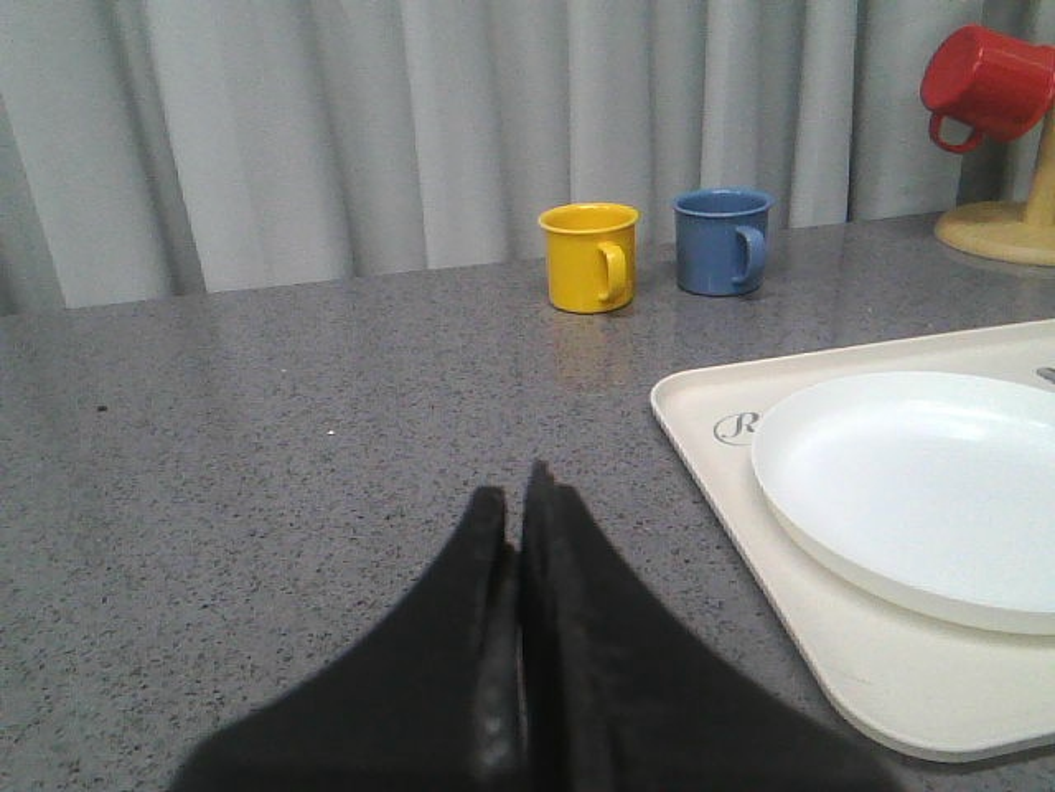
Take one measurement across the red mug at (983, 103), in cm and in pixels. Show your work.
Physical size ≈ 8.9 cm
Opposite edges: (971, 148), (1004, 34)
Size in the image = √((1004 − 971)² + (148 − 34)²) = 119 px
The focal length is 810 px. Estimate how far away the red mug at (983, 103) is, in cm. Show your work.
Distance = focal length × physical size ÷ size in the image = 810 × 8.9 ÷ 119 = 60.6 cm
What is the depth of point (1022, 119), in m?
0.618
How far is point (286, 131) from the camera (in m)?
0.679
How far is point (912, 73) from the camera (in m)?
0.739
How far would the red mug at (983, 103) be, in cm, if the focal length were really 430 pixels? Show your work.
Distance = focal length × physical size ÷ size in the image = 430 × 8.9 ÷ 119 = 32.2 cm
